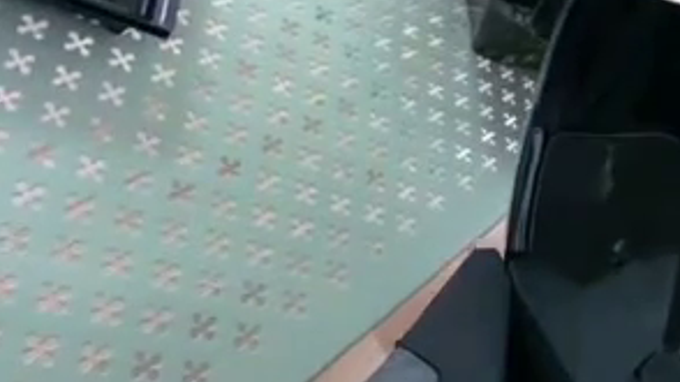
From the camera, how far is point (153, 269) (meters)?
0.186 meters
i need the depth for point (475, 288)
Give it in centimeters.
9.0 centimeters
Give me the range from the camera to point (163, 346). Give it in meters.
0.179 meters
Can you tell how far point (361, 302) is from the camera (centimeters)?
20.9 centimeters
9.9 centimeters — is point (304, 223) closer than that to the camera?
no
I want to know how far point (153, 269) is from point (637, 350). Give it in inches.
5.3 inches
